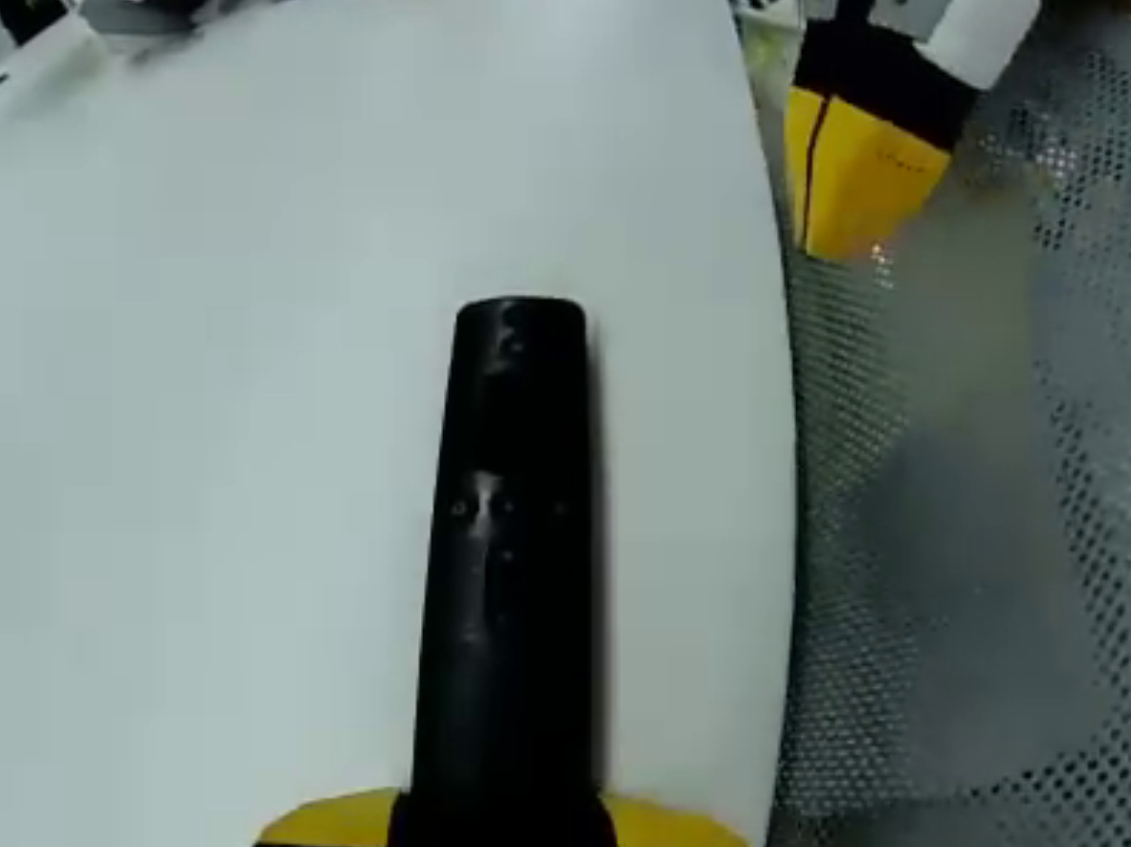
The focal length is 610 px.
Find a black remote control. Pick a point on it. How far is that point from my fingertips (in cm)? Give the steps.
Where the fingertips would meet: at (499, 727), depth ≈ 12.4 cm
Black remote control: at (500, 813), depth ≈ 10.3 cm
Ahead = object depth - fingertip depth = 10.3 - 12.4 = -2.1 cm
Right of the fingertips ≈ 0.1 cm
Down from the fingertips ≈ 0.9 cm
Total distance = sqrt(ahead^2 + right^2 + down^2) = sqrt((-2.1)^2 + 0.1^2 + 0.9^2) = 2.3 cm
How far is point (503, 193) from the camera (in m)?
0.212
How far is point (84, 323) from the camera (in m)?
0.197
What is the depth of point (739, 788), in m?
0.121
